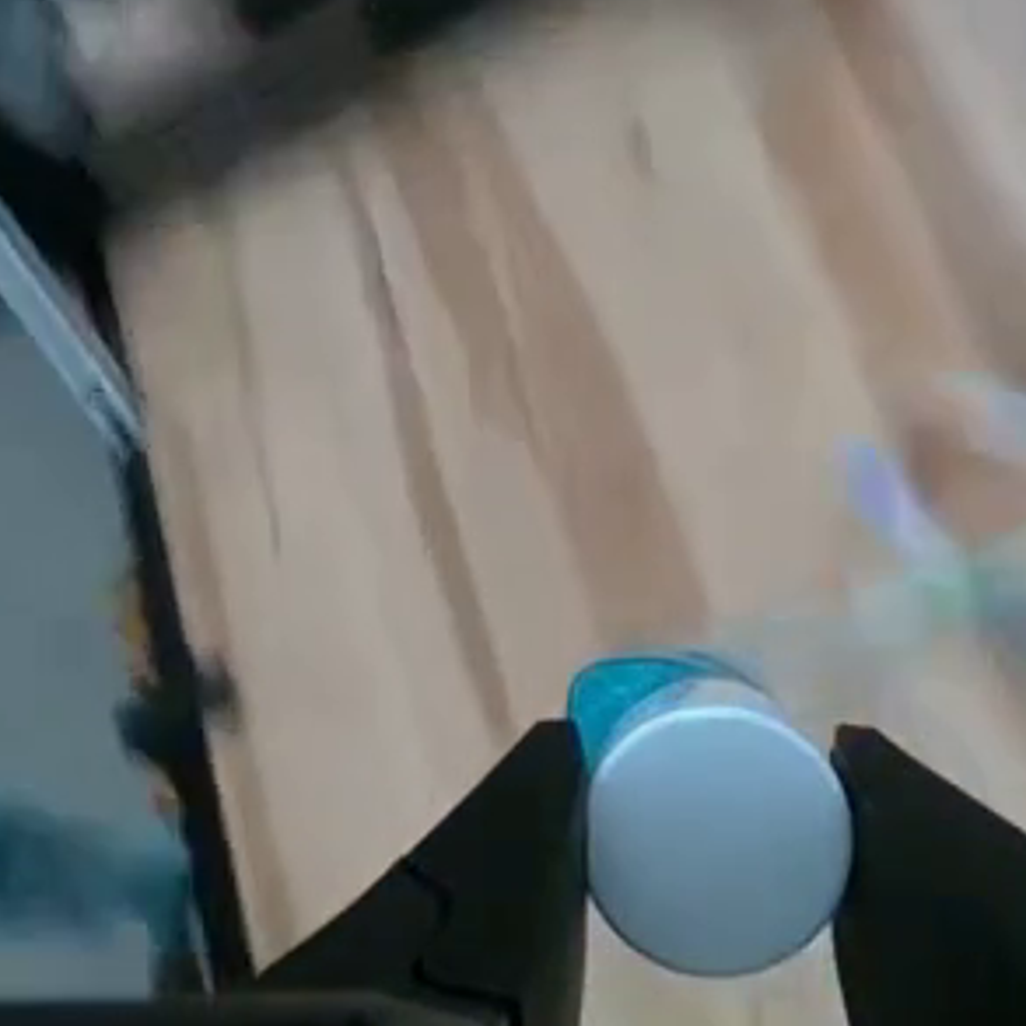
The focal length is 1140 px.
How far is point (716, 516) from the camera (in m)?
0.45
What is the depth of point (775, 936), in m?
0.09
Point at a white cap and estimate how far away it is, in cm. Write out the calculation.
Position in the image: (716, 796)
Endpoints: (719, 705), (719, 975)
Size in the image = 975 - 705 = 270 px
True size ~ 2.2 cm
Depth = focal length * true size / size in the image = 1140 * 2.2 / 270 = 9.3 cm
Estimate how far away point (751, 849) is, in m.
0.09
